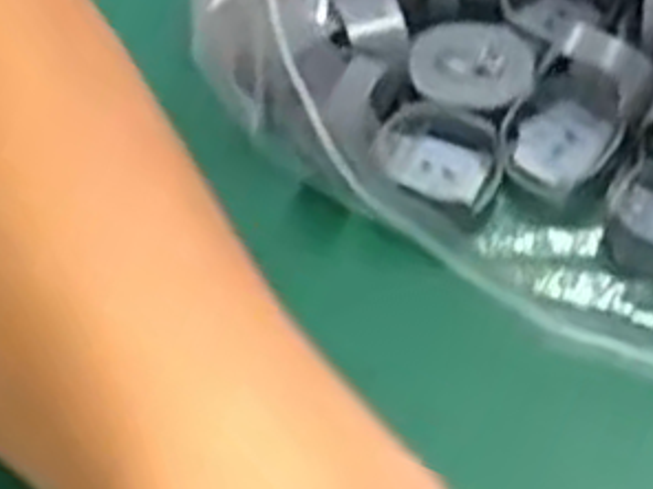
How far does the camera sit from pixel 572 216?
34.1 centimetres

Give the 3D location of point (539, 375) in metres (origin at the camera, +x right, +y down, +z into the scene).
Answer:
(0.045, 0.028, 0.326)

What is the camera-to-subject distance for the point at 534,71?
1.156 ft

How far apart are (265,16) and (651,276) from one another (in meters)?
0.101

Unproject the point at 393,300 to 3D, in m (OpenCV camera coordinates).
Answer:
(0.015, 0.013, 0.347)

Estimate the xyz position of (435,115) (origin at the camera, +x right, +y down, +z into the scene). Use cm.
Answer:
(2.5, -2.9, 34.9)

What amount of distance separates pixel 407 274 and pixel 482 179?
0.090 feet

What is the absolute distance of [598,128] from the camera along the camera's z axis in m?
0.348

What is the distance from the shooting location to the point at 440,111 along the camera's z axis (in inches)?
13.77

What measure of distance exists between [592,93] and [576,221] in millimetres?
31

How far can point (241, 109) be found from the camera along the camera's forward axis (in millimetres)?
360

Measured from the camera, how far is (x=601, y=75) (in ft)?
1.133

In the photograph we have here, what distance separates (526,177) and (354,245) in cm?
4.1

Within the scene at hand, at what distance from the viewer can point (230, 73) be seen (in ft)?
1.179

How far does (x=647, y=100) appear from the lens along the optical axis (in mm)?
339

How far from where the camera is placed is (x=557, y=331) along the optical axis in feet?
1.045

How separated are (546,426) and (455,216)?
5.0 cm

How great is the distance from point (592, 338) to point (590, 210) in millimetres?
35
